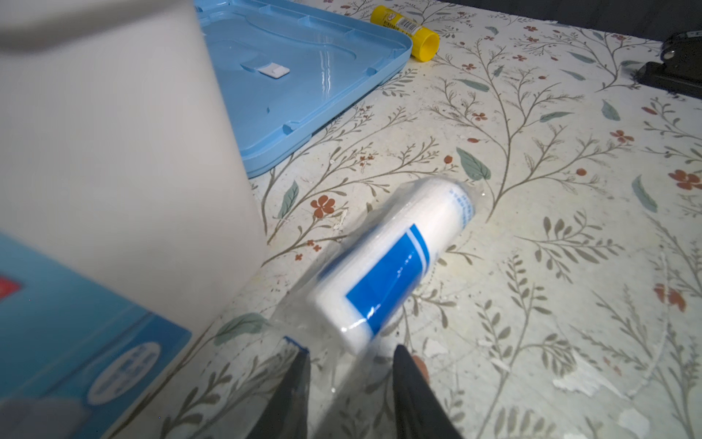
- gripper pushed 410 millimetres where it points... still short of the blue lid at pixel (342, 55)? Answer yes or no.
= no
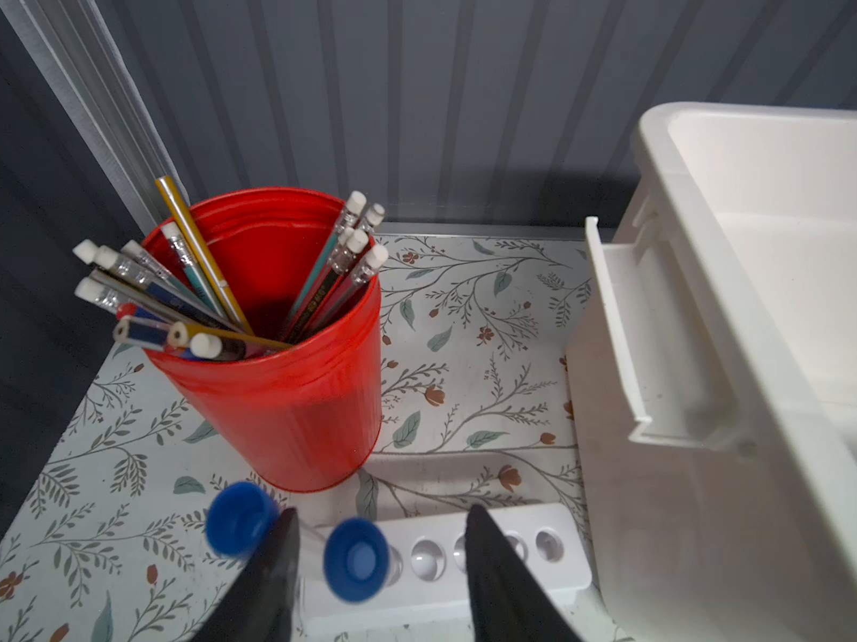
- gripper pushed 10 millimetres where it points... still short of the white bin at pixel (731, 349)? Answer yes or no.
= yes
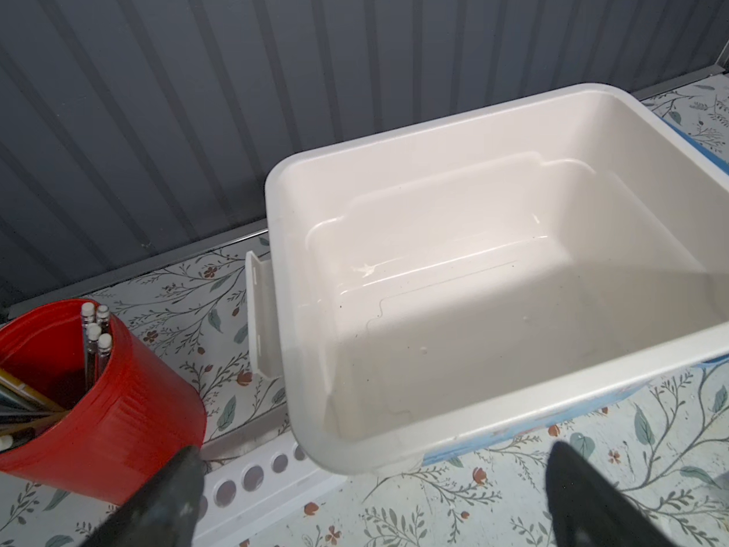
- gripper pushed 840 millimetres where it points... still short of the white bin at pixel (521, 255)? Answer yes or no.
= no
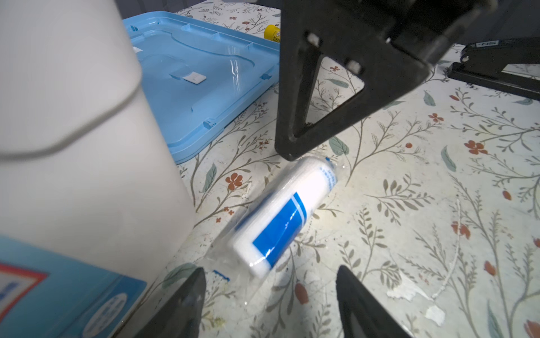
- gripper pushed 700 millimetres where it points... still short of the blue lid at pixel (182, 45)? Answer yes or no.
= no
